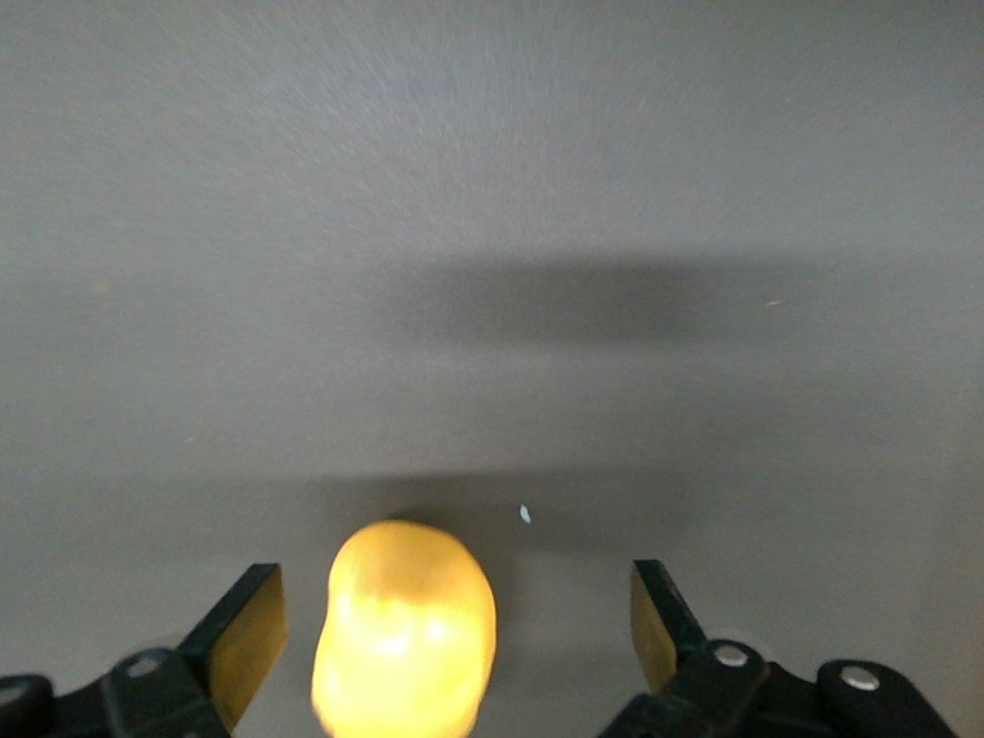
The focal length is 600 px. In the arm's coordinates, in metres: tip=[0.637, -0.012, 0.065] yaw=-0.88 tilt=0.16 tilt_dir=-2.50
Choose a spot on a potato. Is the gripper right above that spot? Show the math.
Potato: pixel (405, 635)
Spot straight below the gripper: (471, 493)
Error right in the picture ≈ -0.018 m
Error up in the picture ≈ -0.022 m
Picture right, in the arm's axes = (cos(yaw), sin(yaw)) = (cos(-0.88), sin(-0.88)) = (0.637, -0.771)
Picture up, in the arm's axes = (-sin(yaw), cos(yaw)) = (0.771, 0.637)
Move = error right × picture right + error up × picture up = -0.018 × (0.637, -0.771) + (-0.022) × (0.771, 0.637) = (-0.028, 0.000) m
New position = tip + move = (0.637, -0.012) + (-0.028, 0.000) = (0.609, -0.012) m
Length of the move = √((-0.028)² + 0.000²) = 0.028 m
Lined up (within 0.02 m)? 0.028 ≥ 0.02, so no
